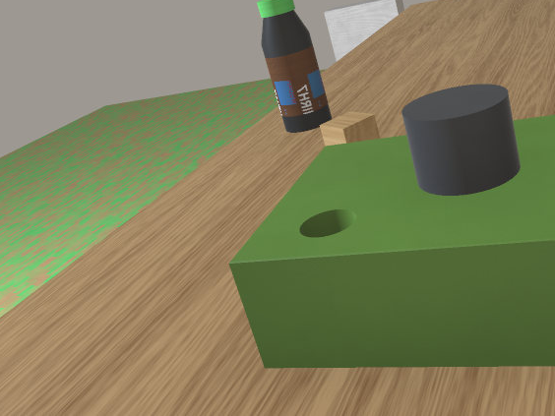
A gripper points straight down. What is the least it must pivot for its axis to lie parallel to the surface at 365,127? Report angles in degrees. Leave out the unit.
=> 0
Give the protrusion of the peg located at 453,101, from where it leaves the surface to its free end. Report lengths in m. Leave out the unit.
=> 0.03
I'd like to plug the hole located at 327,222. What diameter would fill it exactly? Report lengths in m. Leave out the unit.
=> 0.02
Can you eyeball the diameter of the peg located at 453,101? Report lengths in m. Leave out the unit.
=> 0.04
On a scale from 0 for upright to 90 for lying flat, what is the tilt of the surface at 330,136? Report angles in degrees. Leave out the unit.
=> 0
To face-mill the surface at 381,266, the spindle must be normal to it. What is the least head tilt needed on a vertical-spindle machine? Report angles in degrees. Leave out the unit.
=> 90
